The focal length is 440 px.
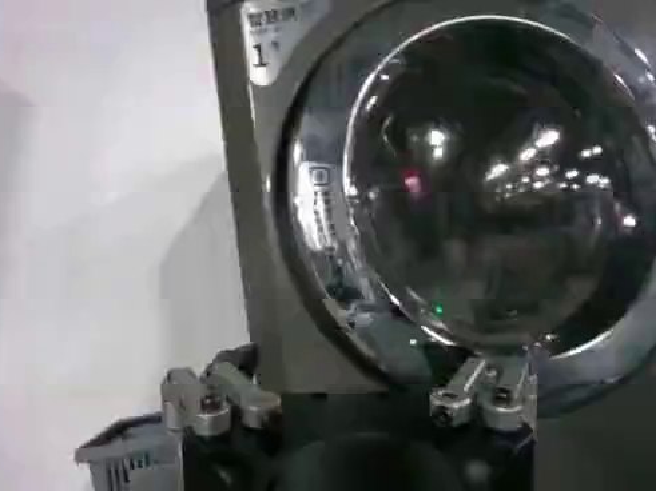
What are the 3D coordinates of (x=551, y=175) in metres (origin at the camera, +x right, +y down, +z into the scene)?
(0.299, -0.094, 0.592)

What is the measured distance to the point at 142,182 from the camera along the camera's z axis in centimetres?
130.9

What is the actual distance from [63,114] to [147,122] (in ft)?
0.827

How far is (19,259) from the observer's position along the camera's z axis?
1259mm

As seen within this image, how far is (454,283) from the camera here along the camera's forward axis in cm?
57.4

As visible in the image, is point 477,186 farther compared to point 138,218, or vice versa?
point 138,218

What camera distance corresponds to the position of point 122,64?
134.9 cm

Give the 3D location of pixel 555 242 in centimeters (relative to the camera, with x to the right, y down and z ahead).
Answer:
(29.9, -0.4, 58.0)

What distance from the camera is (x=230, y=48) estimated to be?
601 mm

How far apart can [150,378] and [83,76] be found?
92.9 cm

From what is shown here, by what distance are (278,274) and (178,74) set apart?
104.8 centimetres

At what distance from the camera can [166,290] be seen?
4.181 ft

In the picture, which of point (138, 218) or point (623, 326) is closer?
point (623, 326)

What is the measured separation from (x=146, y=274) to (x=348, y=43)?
958mm

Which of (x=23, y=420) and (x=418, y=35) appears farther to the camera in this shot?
(x=23, y=420)

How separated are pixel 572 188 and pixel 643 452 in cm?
34.7

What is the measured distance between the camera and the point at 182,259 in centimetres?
128.8

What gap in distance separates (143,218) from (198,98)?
40.3 centimetres

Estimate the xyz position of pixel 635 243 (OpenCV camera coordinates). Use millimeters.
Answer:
(392, -2, 560)

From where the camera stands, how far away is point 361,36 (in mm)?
579

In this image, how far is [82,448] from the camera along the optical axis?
2.894 ft
